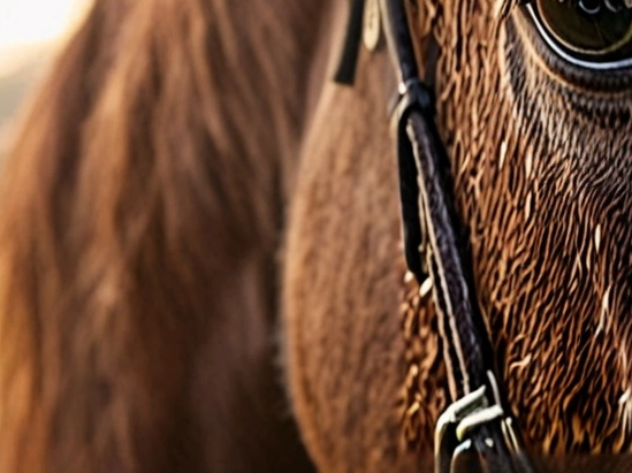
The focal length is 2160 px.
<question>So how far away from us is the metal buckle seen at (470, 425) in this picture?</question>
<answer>580 millimetres</answer>
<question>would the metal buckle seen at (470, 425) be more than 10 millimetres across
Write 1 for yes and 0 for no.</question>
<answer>1</answer>
